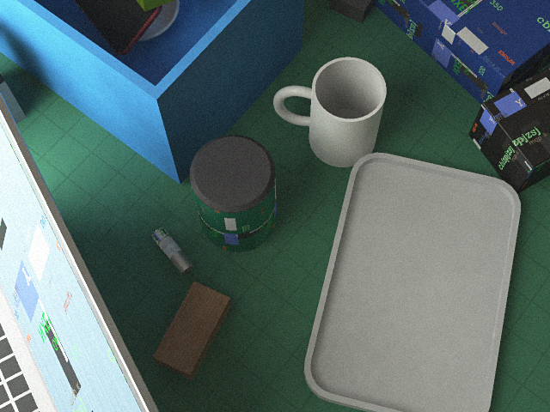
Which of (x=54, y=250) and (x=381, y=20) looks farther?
(x=381, y=20)

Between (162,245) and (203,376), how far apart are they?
0.426 feet

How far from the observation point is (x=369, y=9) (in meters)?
0.907

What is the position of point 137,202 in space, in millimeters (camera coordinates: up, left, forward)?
(3, 136, 827)

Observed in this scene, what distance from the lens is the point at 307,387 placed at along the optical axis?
757mm

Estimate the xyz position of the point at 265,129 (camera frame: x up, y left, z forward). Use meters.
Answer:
(0.079, 0.010, 0.857)

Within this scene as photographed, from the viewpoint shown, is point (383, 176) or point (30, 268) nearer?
point (30, 268)

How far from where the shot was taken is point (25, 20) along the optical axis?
74.4 cm

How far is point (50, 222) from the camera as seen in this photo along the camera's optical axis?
624 millimetres

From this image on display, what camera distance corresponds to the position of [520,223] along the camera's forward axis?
0.815 m

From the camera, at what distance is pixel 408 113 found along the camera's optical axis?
0.863m

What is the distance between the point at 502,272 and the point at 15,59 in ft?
1.775

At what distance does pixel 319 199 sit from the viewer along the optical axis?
2.714 feet

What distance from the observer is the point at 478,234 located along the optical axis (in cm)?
80.8

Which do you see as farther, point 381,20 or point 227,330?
point 381,20

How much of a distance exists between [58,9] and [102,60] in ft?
0.844

